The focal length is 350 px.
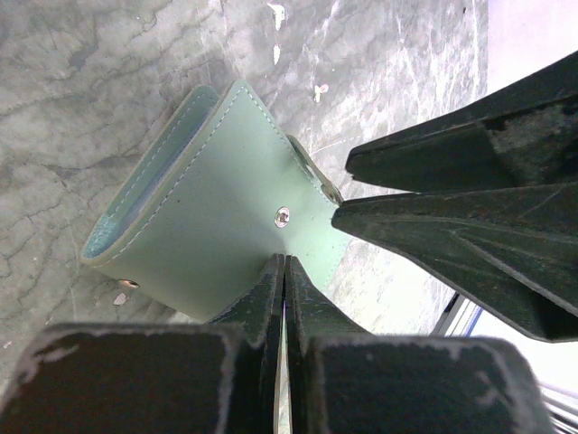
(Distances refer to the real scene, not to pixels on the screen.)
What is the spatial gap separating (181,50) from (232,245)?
0.235 feet

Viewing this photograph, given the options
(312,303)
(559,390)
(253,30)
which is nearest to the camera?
(312,303)

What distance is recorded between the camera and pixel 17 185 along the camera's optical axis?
0.319ft

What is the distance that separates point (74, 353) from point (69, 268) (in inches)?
3.65

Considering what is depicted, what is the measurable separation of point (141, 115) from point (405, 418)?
0.389 feet

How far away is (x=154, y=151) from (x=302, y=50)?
8.9 cm

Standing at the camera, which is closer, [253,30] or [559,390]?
[253,30]

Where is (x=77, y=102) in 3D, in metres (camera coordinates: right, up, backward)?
(-0.063, 0.035, -0.104)

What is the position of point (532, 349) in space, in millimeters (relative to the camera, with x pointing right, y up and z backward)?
(400, -213, -573)

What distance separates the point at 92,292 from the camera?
0.383ft

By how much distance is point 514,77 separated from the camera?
0.360 meters

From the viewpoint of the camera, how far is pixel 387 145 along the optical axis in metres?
0.118

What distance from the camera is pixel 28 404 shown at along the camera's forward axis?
0.096 ft

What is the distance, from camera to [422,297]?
329mm

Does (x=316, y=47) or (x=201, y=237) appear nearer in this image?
(x=201, y=237)

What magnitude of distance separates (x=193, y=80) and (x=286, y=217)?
6.4 centimetres

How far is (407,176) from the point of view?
0.128m

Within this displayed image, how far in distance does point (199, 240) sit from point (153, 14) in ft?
0.248

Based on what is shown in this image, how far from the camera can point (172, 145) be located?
122 millimetres

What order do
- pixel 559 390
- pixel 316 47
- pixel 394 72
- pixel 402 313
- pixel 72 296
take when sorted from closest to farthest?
pixel 72 296 → pixel 316 47 → pixel 394 72 → pixel 402 313 → pixel 559 390

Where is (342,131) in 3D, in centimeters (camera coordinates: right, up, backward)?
(3.1, 4.9, -19.8)

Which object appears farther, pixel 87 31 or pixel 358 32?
pixel 358 32

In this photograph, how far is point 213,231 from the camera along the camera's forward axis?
0.122 meters
